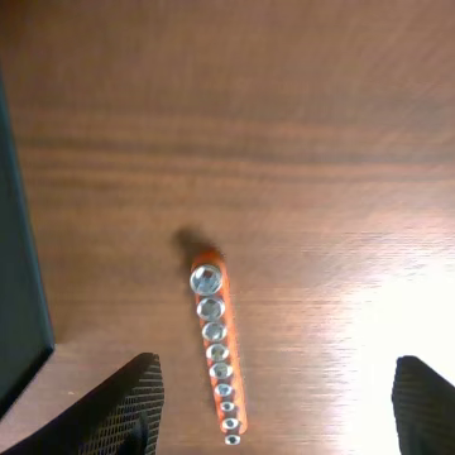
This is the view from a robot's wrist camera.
> Is the orange socket rail at (209, 271) sitting left or right of the fingertips?
Left, no doubt.
